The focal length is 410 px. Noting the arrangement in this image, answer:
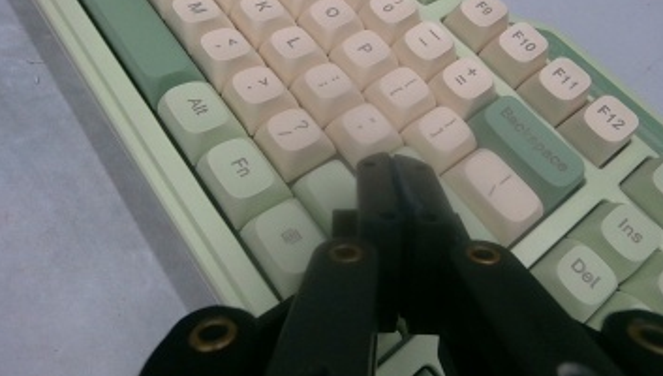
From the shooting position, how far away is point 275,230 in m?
0.10

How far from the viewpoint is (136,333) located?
11.4cm

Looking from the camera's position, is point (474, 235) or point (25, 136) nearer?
point (474, 235)

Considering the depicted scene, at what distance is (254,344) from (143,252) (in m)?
0.08

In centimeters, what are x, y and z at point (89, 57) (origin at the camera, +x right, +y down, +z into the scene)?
(-7.6, -4.1, 13.1)

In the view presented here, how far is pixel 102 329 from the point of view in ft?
0.37

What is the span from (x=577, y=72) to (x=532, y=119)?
0.03 metres

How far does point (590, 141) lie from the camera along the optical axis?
0.402ft

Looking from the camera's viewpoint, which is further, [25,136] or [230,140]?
[25,136]

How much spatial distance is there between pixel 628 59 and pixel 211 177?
0.21m

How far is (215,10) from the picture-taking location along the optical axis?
13.5cm

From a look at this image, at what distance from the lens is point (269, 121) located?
11.5 centimetres

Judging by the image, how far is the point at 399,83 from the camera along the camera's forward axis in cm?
12.7

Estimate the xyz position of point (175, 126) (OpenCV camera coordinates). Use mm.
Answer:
(-43, -17, 116)

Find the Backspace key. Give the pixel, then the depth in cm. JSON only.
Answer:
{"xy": [526, 145], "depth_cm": 11.8}

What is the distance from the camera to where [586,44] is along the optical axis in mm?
200

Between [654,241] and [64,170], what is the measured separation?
0.18 meters

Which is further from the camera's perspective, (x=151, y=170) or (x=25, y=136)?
(x=25, y=136)
